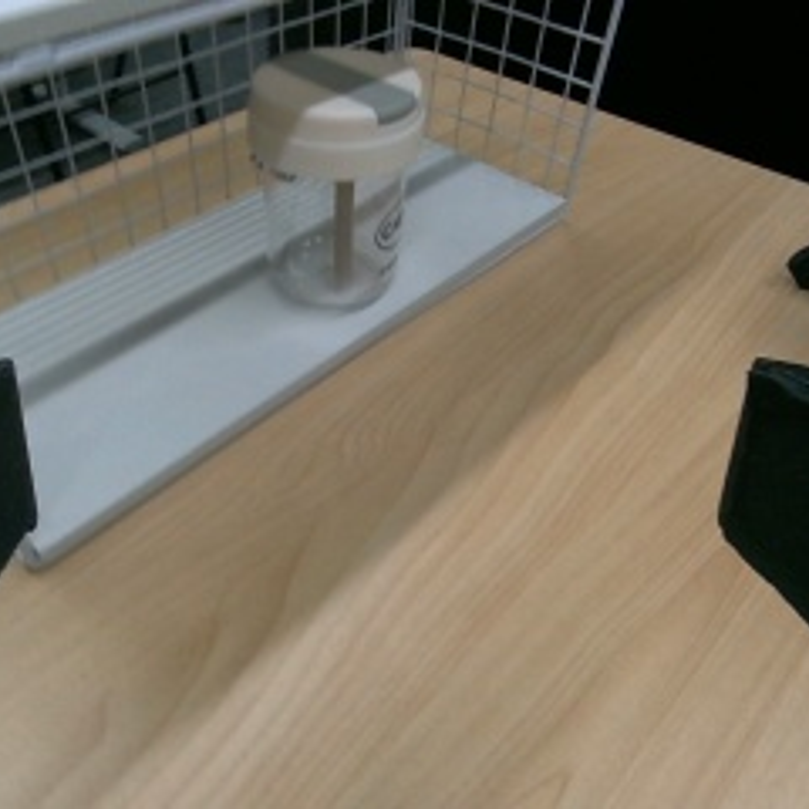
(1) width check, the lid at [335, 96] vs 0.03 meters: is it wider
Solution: yes
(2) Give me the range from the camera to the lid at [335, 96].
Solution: Looks like 31.5 centimeters.
